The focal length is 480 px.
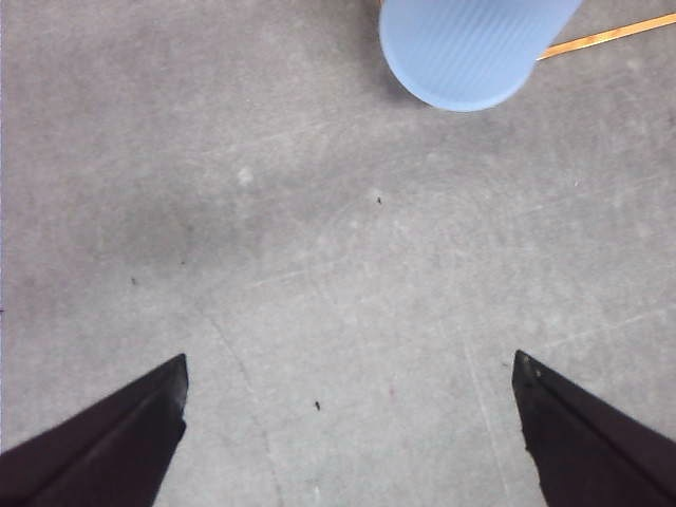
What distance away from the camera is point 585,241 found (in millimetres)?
297

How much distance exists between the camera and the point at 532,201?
0.296m

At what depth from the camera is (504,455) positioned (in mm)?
284

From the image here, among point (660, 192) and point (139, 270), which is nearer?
point (139, 270)

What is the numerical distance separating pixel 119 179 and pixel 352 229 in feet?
0.446

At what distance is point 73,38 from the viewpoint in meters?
0.279

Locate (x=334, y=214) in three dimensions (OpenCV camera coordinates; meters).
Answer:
(-0.010, -0.023, 0.285)

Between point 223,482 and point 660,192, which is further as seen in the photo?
point 660,192

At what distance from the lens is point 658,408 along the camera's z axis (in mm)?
294

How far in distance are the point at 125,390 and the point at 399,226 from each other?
0.673 ft

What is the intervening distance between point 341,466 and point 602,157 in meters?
0.245

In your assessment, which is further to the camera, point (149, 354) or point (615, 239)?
point (615, 239)

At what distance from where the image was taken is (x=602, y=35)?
12.05 inches

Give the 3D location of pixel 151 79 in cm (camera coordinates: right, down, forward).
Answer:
(-11.7, -10.1, 28.1)

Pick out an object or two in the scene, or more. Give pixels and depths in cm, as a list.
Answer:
- cup (470, 48): 20.9 cm

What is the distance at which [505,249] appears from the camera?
29.3cm

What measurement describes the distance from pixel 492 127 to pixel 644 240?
118 millimetres

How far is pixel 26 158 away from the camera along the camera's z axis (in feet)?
0.891
